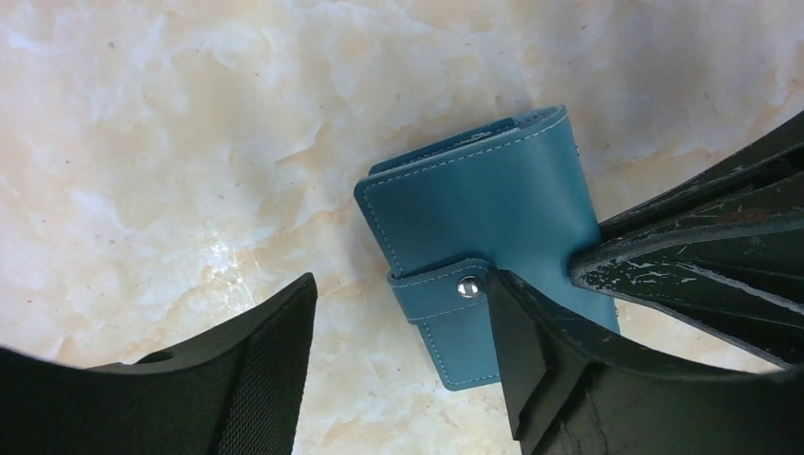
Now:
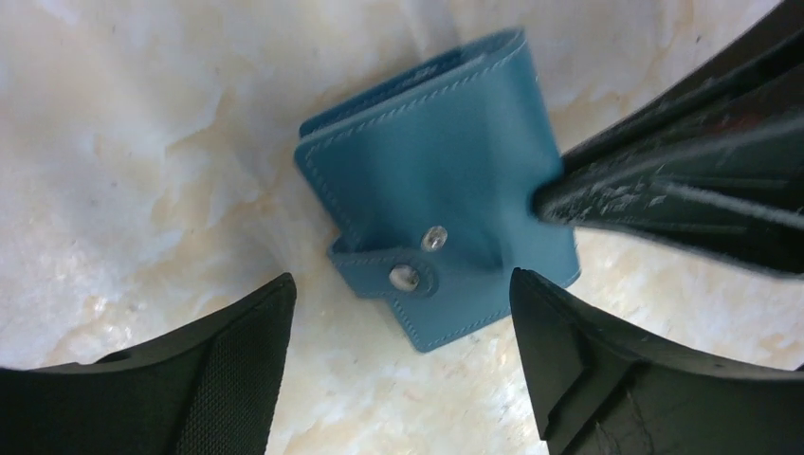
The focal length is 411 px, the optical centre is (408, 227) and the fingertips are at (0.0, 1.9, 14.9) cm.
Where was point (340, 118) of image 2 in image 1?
[401, 164]
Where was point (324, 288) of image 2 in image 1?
[380, 297]
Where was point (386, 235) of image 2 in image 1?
[427, 269]
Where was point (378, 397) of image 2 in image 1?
[415, 411]
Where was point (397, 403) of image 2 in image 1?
[433, 422]
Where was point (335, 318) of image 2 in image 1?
[385, 323]
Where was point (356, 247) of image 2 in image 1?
[400, 274]
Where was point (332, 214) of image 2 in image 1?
[379, 242]
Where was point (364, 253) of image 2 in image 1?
[409, 278]
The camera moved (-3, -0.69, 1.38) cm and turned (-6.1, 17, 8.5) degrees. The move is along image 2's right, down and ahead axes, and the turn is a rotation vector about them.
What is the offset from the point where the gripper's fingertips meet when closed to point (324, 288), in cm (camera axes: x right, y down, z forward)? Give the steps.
In image 1: (380, 297)
Lens distortion: small
Corrected for the turn = (380, 297) rotated by (6.1, -17, -8.5) degrees = (261, 268)
Parallax in x = 261 - 324 = -63 px
Pixels from centre = 261 - 408 = -147 px
Depth = (focal length * move right - pixels from centre * move ahead) / parallax = (411 * (-3) - (-147) * 1.38) / (-63) = (-1233 - (-202.86)) / (-63) = -1030.14 / (-63) = 16.4 cm
Right of the camera = (x - centre x) * depth / focal length = (324 - 408) * 16.4 / 411 = -3.4 cm
Down from the camera = (y - centre y) * depth / focal length = (288 - 227) * 16.4 / 411 = 2.4 cm
Offset = (right, down, depth) - fingertips = (-3.4, 2.4, 16.4) - (0.0, 1.9, 14.9) = (-3.4, 0.5, 1.5) cm
Between the fingers? maybe
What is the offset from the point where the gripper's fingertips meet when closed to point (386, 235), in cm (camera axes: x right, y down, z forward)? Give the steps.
In image 1: (427, 269)
Lens distortion: small
Corrected for the turn = (427, 269) rotated by (6.1, -17, -8.5) degrees = (306, 231)
Parallax in x = 306 - 386 = -80 px
Pixels from centre = 306 - 408 = -102 px
Depth = (focal length * move right - pixels from centre * move ahead) / parallax = (411 * (-3) - (-102) * 1.38) / (-80) = (-1233 - (-140.76)) / (-80) = -1092.24 / (-80) = 13.7 cm
Right of the camera = (x - centre x) * depth / focal length = (386 - 408) * 13.7 / 411 = -0.7 cm
Down from the camera = (y - centre y) * depth / focal length = (235 - 227) * 13.7 / 411 = 0.3 cm
Offset = (right, down, depth) - fingertips = (-0.7, 0.3, 13.7) - (0.0, 1.9, 14.9) = (-0.7, -1.6, -1.2) cm
Between the fingers? no
